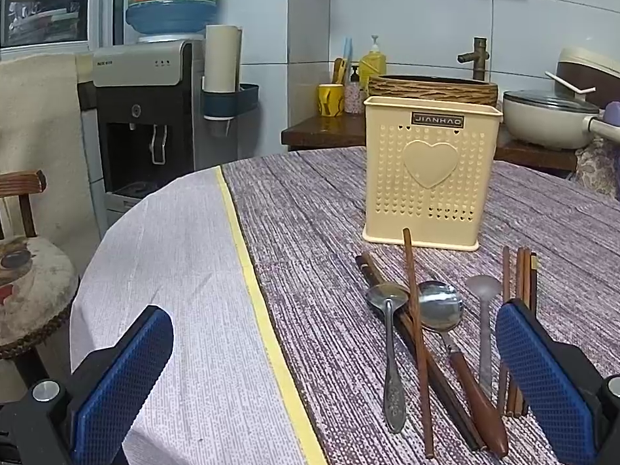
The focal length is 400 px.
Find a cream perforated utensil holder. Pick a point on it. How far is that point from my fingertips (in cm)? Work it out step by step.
Where the fingertips would meet: at (332, 294), depth ≈ 13.1 cm
Cream perforated utensil holder: at (431, 174), depth ≈ 40.1 cm
Forward = object depth - fingertip depth = 40.1 - 13.1 = 27.0 cm
Right of the fingertips ≈ 10.1 cm
Down from the fingertips ≈ -5.1 cm
Straight-line distance = √(forward² + right² + down²) = √(27.0² + 10.1² + (-5.1)²) = 29.3 cm
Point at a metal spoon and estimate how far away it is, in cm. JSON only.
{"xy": [391, 343], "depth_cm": 26.8}
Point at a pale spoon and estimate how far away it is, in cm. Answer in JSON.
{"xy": [484, 327], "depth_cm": 29.1}
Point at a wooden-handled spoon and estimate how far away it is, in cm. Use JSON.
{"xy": [453, 350], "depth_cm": 26.9}
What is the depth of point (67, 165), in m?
0.890
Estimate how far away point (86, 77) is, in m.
0.905
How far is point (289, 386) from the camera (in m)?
0.235
